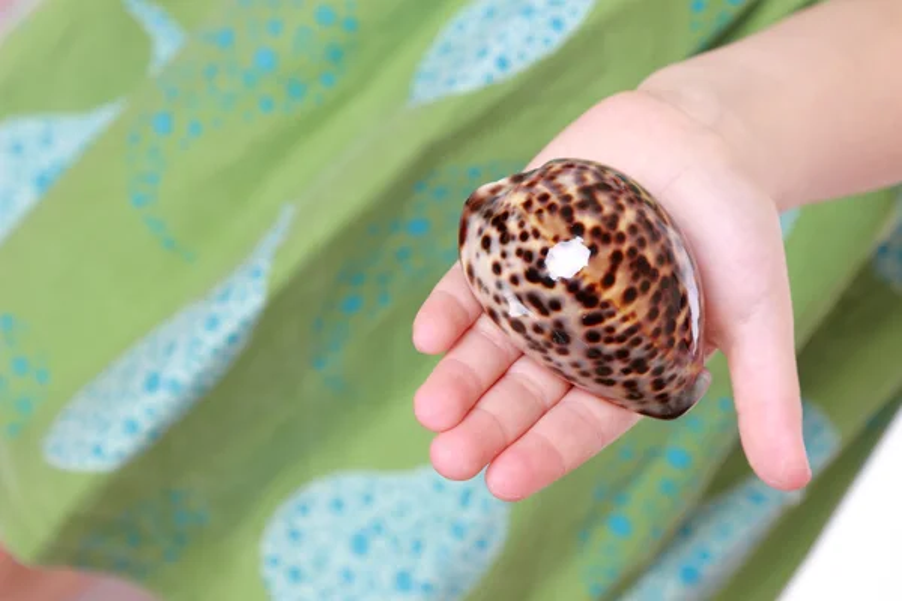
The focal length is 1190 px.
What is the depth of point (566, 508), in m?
0.367
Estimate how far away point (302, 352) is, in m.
0.369
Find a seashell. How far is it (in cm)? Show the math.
Position in the image: (591, 283)
Endpoints: (492, 184), (699, 397)
Apparent size = sqrt((699 - 492)^2 + (397 - 184)^2) = 297 px
Physical size ≈ 7.0 cm
Distance = focal length * physical size / apparent size = 1190 * 7.0 / 297 = 28.0 cm
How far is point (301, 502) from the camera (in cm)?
37.1
